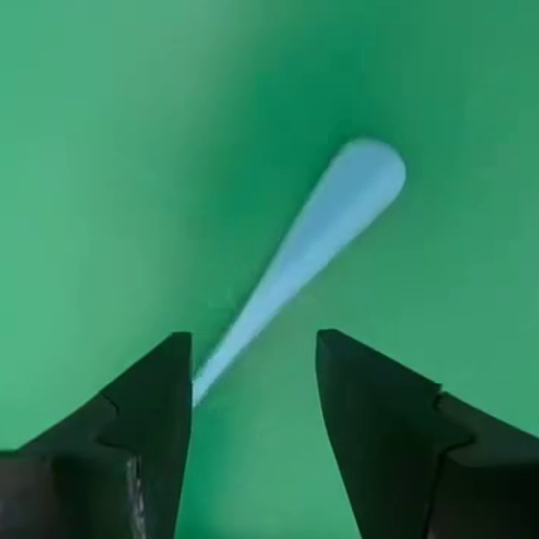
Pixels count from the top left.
1. Would the tool's pointing direction hit within 8.9 mm of the light blue handle located at (306, 255)? Return a boolean.
false
2. how far in front of the tool tip is the light blue handle located at (306, 255), along the approach
(Unit: millimetres)
~46 mm
